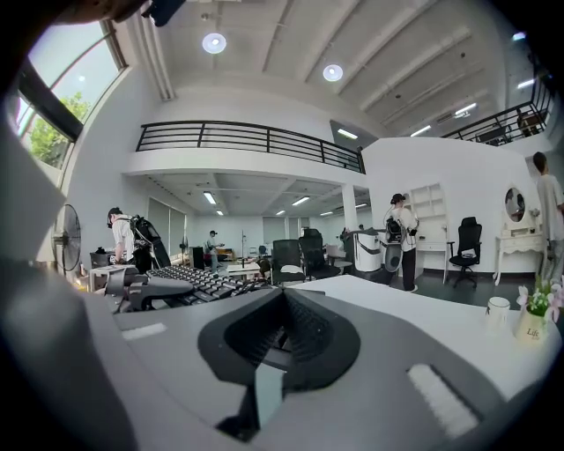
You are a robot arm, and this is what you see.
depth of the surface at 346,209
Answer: 327.6 cm
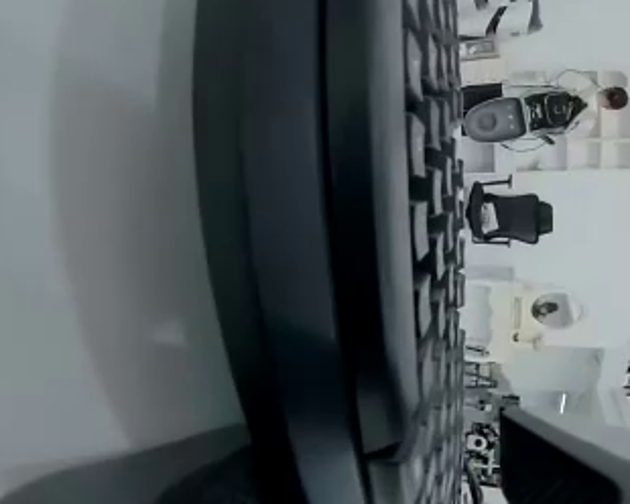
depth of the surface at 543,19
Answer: 184.7 cm
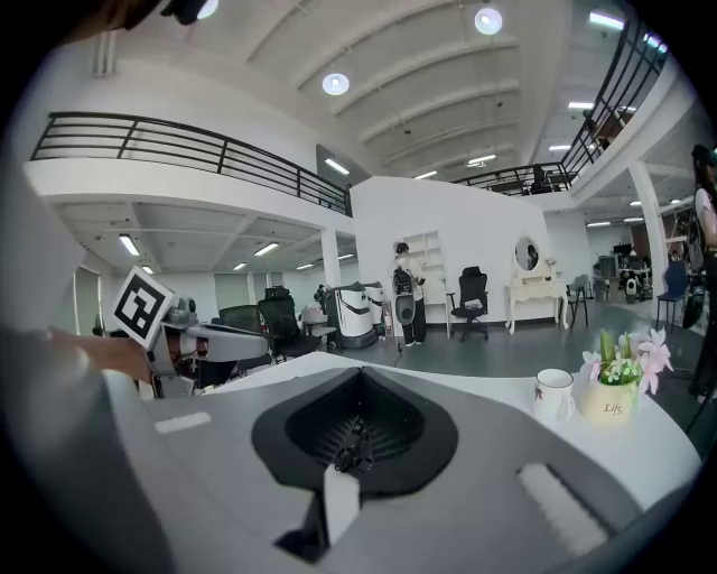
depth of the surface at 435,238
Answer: 297.4 cm
